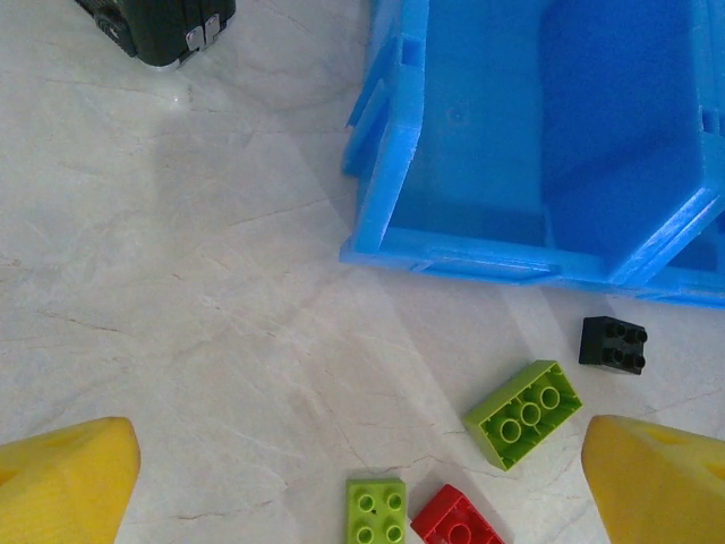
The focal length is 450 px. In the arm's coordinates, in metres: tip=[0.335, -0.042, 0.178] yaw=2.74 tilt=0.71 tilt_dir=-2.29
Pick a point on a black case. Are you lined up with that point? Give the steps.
Black case: at (162, 33)
Going straight down, the gripper lands at: (283, 397)
Gap right in the picture: about -0.068 m
Gap up in the picture: about 0.175 m
Picture right, in the arm's axes = (cos(yaw), sin(yaw)) = (cos(2.74), sin(2.74)) = (-0.920, 0.391)
Picture up, in the arm's axes = (-sin(yaw), cos(yaw)) = (-0.391, -0.920)
Move = gap right * picture right + gap up * picture up = -0.068 * (-0.920, 0.391) + 0.175 * (-0.391, -0.920) = (-0.006, -0.188) m
Target = tip + move = (0.335, -0.042) + (-0.006, -0.188) = (0.329, -0.230) m
Distance to move = sqrt((-0.006)^2 + (-0.188)^2) = 0.188 m
Lined up (within 0.02 m)? 0.188 >= 0.02, so no
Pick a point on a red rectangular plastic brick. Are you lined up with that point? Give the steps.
Red rectangular plastic brick: at (449, 520)
Going straight down, the gripper lands at: (283, 397)
Gap right in the picture: about 0.087 m
Gap up in the picture: about -0.065 m
Picture right, in the arm's axes = (cos(yaw), sin(yaw)) = (cos(2.74), sin(2.74)) = (-0.920, 0.391)
Picture up, in the arm's axes = (-sin(yaw), cos(yaw)) = (-0.391, -0.920)
Move = gap right * picture right + gap up * picture up = 0.087 * (-0.920, 0.391) + (-0.065) * (-0.391, -0.920) = (-0.055, 0.094) m
Target = tip + move = (0.335, -0.042) + (-0.055, 0.094) = (0.280, 0.052) m
Distance to move = sqrt((-0.055)^2 + 0.094^2) = 0.109 m
Lined up (within 0.02 m)? 0.109 >= 0.02, so no
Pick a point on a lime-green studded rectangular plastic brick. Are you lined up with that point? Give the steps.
Lime-green studded rectangular plastic brick: at (510, 424)
Going straight down, the gripper lands at: (283, 397)
Gap right in the picture: about 0.128 m
Gap up in the picture: about -0.017 m
Picture right, in the arm's axes = (cos(yaw), sin(yaw)) = (cos(2.74), sin(2.74)) = (-0.920, 0.391)
Picture up, in the arm's axes = (-sin(yaw), cos(yaw)) = (-0.391, -0.920)
Move = gap right * picture right + gap up * picture up = 0.128 * (-0.920, 0.391) + (-0.017) * (-0.391, -0.920) = (-0.111, 0.066) m
Target = tip + move = (0.335, -0.042) + (-0.111, 0.066) = (0.224, 0.024) m
Distance to move = sqrt((-0.111)^2 + 0.066^2) = 0.129 m
Lined up (within 0.02 m)? 0.129 >= 0.02, so no
